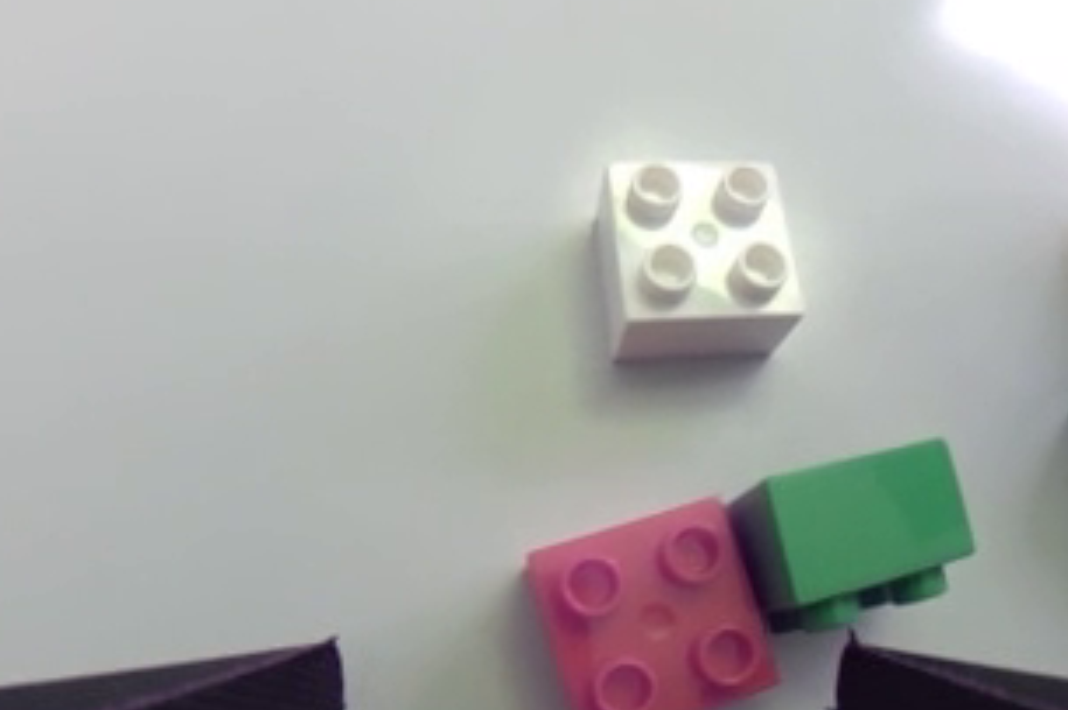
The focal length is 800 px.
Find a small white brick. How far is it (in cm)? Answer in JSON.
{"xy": [695, 239], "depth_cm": 13.1}
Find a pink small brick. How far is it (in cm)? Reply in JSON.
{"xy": [646, 606], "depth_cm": 11.6}
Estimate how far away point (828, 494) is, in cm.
11.0
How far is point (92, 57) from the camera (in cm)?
15.3
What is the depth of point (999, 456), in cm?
14.7
